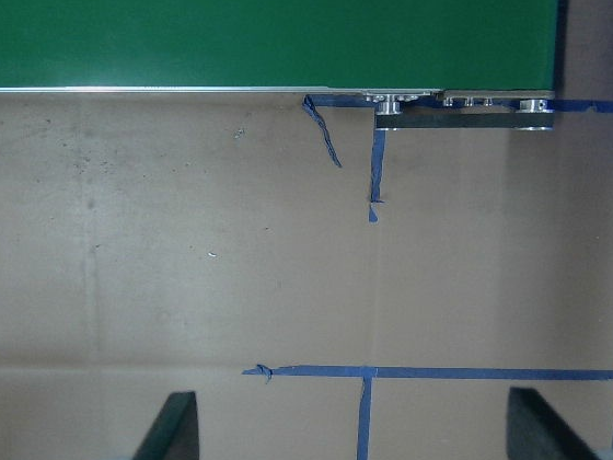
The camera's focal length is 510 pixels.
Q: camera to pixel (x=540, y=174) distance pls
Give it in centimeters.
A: 43.3 cm
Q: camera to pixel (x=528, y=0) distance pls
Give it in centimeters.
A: 34.3 cm
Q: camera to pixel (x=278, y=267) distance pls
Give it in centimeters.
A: 44.8 cm
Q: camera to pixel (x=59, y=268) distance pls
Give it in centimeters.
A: 44.9 cm
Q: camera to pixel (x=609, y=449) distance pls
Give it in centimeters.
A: 47.9 cm
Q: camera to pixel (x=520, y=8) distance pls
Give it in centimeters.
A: 34.4 cm
